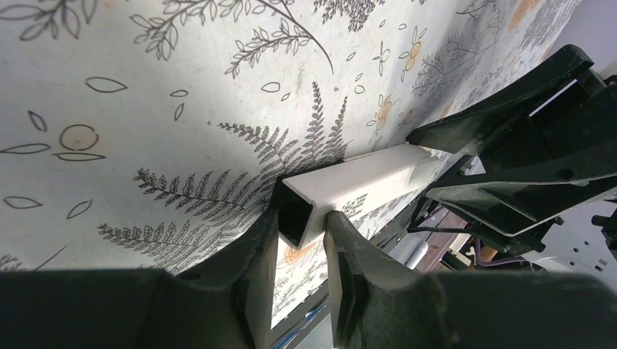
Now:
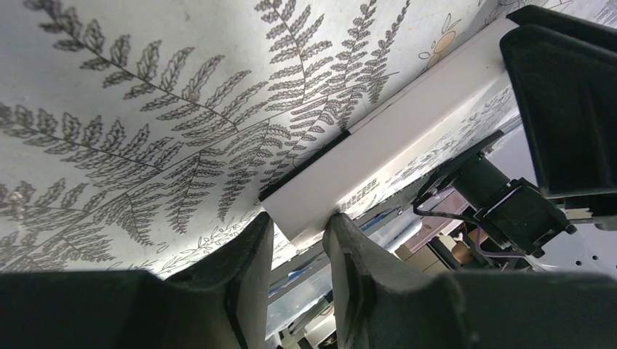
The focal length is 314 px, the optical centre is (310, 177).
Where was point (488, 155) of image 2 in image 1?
[470, 171]
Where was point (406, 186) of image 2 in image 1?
[396, 215]
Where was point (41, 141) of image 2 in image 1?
[132, 244]
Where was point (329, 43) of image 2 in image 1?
[296, 141]
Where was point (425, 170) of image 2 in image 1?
[410, 198]
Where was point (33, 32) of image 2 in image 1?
[135, 190]
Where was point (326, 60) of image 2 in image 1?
[296, 151]
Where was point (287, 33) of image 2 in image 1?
[267, 145]
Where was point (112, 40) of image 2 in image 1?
[170, 181]
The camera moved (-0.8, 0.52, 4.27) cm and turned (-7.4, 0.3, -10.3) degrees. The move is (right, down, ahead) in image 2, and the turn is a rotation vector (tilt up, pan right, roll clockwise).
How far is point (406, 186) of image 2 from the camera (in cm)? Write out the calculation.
Same point in image 1: (396, 215)
Lens distortion: small
Corrected for the turn = (396, 215) rotated by (7.4, -0.3, 10.3) degrees = (389, 189)
Disparity in x = 389 - 406 = -17 px
Pixels from centre = 389 - 310 = 79 px
Depth = (focal length × move right - pixels from centre × move ahead) / disparity = (314 × (-0.8) - 79 × 4.27) / (-17) = (-251.2 - 337.33) / (-17) = -588.53 / (-17) = 34.6 cm
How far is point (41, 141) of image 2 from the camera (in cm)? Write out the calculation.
Same point in image 1: (132, 244)
Lens distortion: small
Corrected for the turn = (132, 244) rotated by (7.4, -0.3, 10.3) degrees = (127, 170)
Disparity in x = 127 - 41 = 86 px
Pixels from centre = 127 - 310 = -183 px
Depth = (focal length × move right - pixels from centre × move ahead) / disparity = (314 × (-0.8) - (-183) × 4.27) / 86 = (-251.2 - (-781.41)) / 86 = 530.21 / 86 = 6.2 cm
